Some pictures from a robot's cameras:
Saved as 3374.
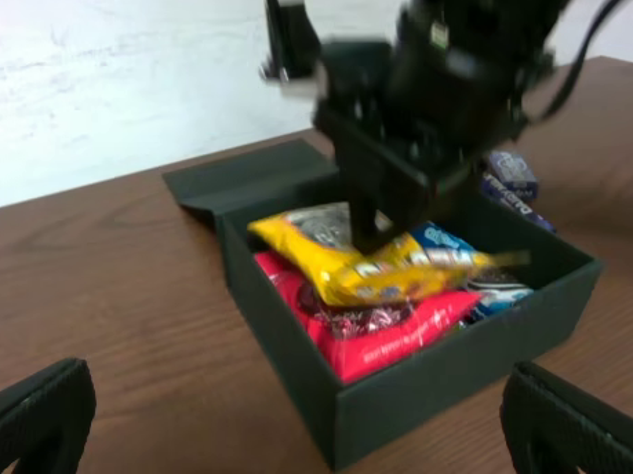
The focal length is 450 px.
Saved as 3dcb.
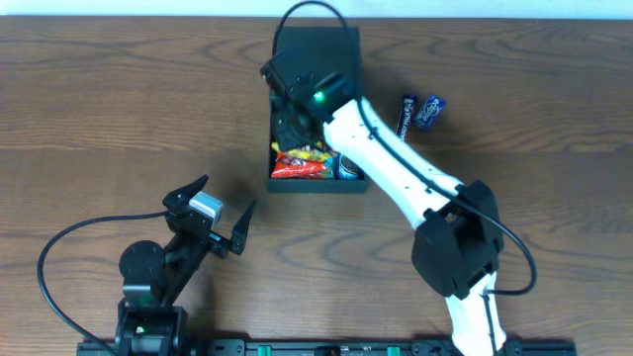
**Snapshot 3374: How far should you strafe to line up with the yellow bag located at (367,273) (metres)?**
The left/right displacement of the yellow bag located at (367,273) relative to the tool tip is 0.044 metres right.

